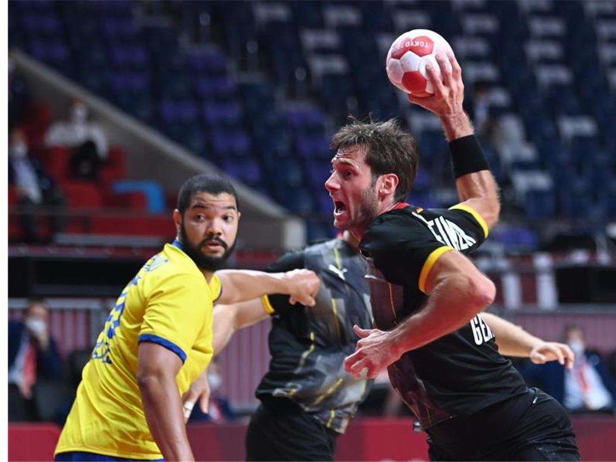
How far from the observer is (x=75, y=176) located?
28.7 meters

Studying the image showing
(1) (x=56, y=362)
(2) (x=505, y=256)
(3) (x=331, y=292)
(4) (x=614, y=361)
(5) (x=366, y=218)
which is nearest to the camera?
(5) (x=366, y=218)

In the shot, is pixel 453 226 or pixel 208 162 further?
pixel 208 162

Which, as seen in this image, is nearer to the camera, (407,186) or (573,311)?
(407,186)

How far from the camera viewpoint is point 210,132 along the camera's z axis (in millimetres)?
32943

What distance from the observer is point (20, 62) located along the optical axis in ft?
106

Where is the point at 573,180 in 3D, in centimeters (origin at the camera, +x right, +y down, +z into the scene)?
(414, -78, 3617)

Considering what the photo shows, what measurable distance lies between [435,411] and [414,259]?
2.51ft

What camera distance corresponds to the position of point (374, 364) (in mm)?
7398

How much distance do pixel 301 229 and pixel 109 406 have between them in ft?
67.5

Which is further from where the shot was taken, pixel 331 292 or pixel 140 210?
pixel 140 210

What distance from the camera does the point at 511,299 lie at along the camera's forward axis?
25679 millimetres

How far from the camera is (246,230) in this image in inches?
1178

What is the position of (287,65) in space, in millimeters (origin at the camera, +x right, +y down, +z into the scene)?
(-315, -2588, 36345)

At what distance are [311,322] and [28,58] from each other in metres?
21.7

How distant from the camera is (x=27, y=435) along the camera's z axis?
1495cm

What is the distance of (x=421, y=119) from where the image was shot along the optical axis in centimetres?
3631

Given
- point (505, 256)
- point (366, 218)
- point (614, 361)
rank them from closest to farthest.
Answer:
1. point (366, 218)
2. point (614, 361)
3. point (505, 256)

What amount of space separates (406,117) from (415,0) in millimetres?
5133

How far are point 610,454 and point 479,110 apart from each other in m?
18.3

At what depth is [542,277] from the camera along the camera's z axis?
1037 inches

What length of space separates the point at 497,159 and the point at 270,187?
13.8 feet

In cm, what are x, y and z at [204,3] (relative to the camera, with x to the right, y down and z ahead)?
(-165, -363, 3691)
